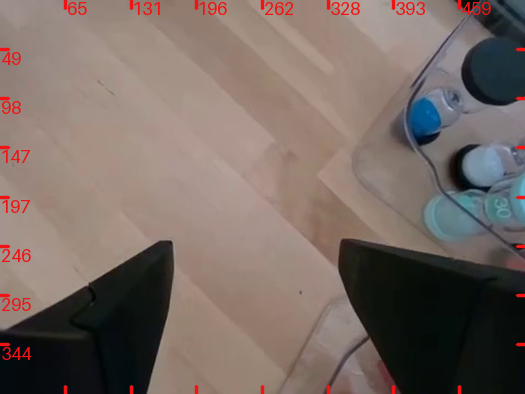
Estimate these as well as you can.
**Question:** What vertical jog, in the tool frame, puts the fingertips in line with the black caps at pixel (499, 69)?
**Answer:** up 2.0 in

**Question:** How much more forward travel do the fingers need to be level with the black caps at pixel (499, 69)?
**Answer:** 6.0 in

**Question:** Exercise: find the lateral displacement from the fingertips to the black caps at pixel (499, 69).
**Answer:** right 6.7 in

